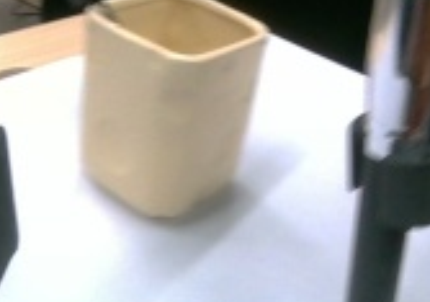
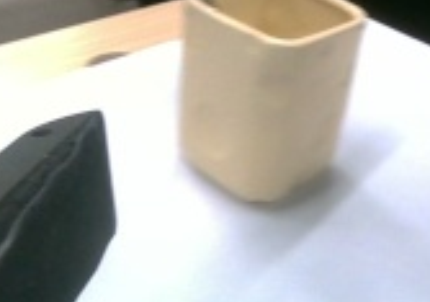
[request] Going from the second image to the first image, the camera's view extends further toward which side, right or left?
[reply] right
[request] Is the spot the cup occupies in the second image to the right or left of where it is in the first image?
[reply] right
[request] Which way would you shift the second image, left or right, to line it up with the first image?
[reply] left
